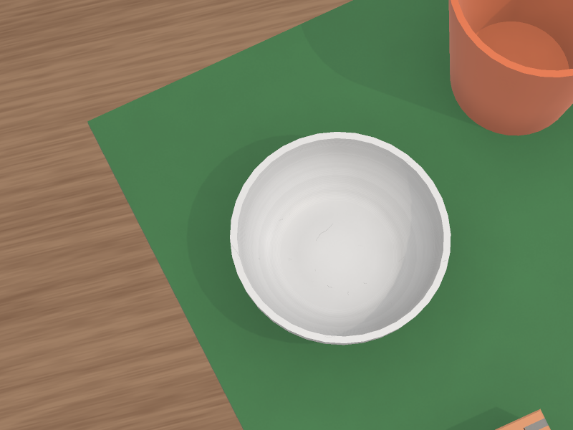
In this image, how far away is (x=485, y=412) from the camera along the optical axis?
839 mm

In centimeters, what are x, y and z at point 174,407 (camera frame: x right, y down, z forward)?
(-9.4, 16.1, 161.8)

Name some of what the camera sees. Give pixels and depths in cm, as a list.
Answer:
- bowl (340,238): 85.7 cm

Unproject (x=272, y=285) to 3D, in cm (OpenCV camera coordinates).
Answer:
(-0.6, 3.1, 84.4)

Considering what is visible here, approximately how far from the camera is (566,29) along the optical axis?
2.874 feet

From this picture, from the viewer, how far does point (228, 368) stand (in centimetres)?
84.1

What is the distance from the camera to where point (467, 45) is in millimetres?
794

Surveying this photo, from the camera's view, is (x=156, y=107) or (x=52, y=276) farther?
(x=52, y=276)

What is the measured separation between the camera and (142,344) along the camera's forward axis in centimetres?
163.4

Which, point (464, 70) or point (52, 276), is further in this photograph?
point (52, 276)

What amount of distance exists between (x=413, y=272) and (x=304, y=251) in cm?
4.9

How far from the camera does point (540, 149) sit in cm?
87.7

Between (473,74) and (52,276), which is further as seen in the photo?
(52,276)

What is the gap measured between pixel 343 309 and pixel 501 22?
156 mm

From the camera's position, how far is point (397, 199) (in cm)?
85.5

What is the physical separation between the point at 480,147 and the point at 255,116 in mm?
103

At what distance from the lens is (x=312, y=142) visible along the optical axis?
84.1cm

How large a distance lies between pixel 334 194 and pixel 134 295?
2.636 feet
